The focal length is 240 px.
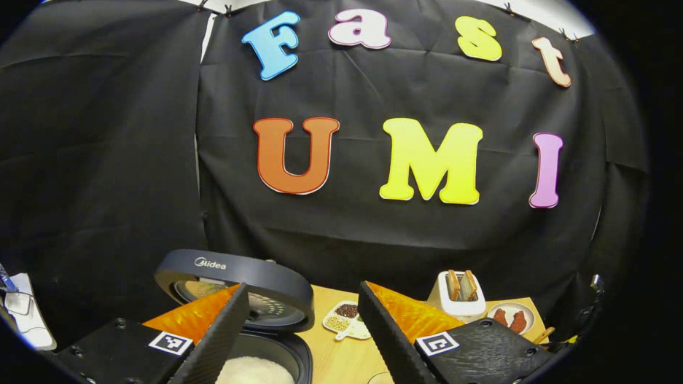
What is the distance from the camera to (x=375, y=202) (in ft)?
2.440

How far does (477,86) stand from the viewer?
0.617 m

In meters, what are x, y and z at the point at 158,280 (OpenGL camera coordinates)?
(-0.225, -0.132, -0.207)

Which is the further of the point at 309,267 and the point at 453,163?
the point at 309,267

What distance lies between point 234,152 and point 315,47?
1.749 ft

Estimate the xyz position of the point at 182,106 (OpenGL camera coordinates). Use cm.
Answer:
(-58.7, 36.8, -67.1)

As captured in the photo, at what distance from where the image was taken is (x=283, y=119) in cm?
74.2

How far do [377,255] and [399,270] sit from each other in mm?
102

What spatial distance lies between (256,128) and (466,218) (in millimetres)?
801

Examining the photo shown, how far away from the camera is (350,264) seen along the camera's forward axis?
0.768 metres

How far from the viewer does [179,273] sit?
19.3cm

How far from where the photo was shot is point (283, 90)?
72.9cm

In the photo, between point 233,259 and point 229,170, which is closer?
point 233,259

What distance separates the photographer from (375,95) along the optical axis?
688 millimetres

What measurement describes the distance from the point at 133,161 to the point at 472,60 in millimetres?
1233

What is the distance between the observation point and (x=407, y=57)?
2.071 ft

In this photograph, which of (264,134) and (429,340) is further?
(264,134)
